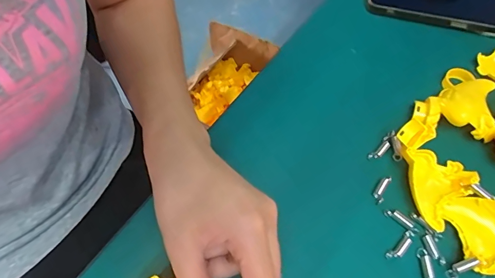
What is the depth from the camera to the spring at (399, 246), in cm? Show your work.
Edge pixels: (411, 231), (387, 258)
Physical span across the line of sight: about 2.5 cm
Span in pixels = sqrt((411 - 387)^2 + (258 - 231)^2) = 36 px
Focal length: about 380 px
Distance from the camera = focal length * physical span / span in pixels = 380 * 2.5 / 36 = 26.4 cm
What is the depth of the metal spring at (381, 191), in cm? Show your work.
Edge pixels: (388, 176), (377, 203)
Physical span across the line of sight: about 2.2 cm
Span in pixels = sqrt((388 - 377)^2 + (203 - 176)^2) = 29 px
Distance from the camera = focal length * physical span / span in pixels = 380 * 2.2 / 29 = 28.8 cm
